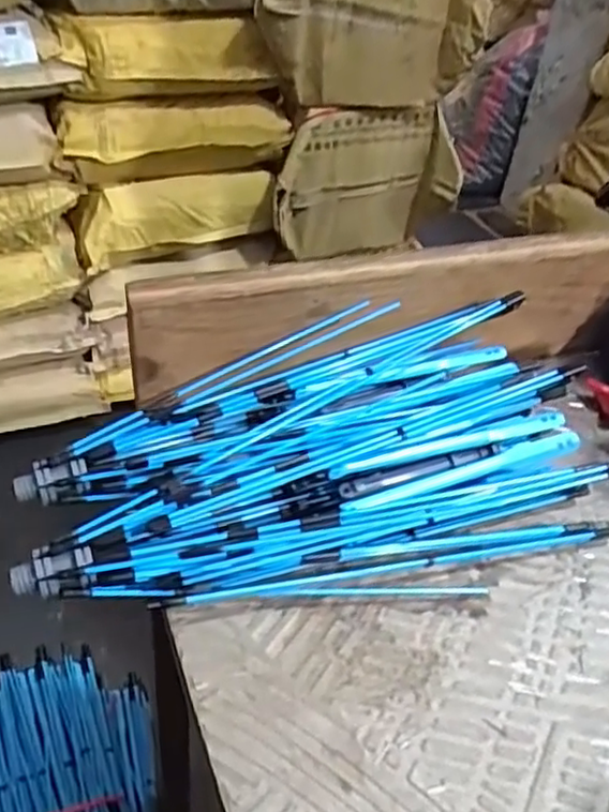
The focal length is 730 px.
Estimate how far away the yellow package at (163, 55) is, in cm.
123.0
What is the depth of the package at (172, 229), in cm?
137.1
